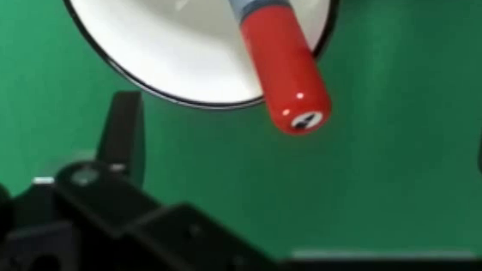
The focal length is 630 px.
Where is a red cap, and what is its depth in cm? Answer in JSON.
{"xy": [296, 97], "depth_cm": 17.2}
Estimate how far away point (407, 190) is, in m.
0.304
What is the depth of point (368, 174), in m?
0.309
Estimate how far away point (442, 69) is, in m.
0.269
